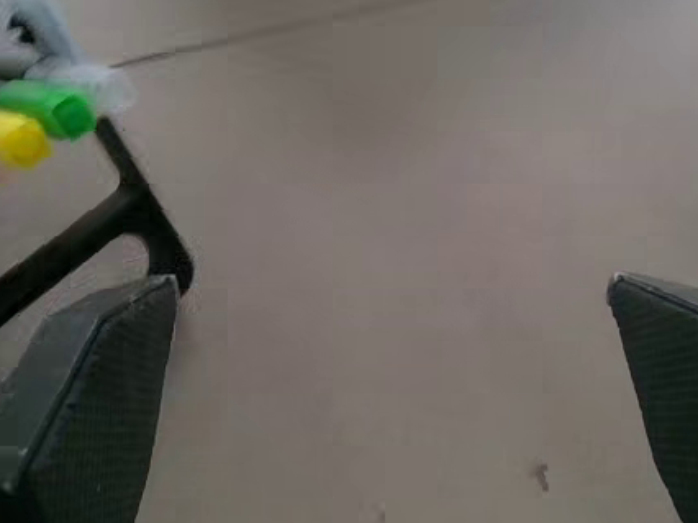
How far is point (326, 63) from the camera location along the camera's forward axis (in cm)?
28.3

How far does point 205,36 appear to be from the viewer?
0.920 feet

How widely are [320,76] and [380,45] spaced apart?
0.037 m

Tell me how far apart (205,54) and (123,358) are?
22.4 centimetres

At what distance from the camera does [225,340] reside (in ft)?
0.654

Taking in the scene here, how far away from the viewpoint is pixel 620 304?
100 millimetres

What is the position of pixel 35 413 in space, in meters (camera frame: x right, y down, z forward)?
(-0.030, 0.015, 0.060)

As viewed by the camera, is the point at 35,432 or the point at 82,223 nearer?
the point at 35,432

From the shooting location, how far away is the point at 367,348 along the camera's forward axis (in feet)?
0.677

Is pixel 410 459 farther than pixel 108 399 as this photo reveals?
Yes

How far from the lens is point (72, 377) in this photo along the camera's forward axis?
0.065 m

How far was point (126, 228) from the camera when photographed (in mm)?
185

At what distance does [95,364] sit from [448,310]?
0.161m

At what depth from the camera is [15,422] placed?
2.36 inches

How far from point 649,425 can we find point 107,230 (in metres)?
0.145

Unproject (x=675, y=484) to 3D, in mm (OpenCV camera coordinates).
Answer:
(42, 29, 83)

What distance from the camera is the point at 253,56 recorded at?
279 mm

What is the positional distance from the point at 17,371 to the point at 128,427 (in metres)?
0.016

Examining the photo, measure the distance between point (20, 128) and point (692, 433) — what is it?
0.132 m

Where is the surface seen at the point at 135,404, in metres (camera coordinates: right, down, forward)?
(-0.027, 0.018, 0.080)
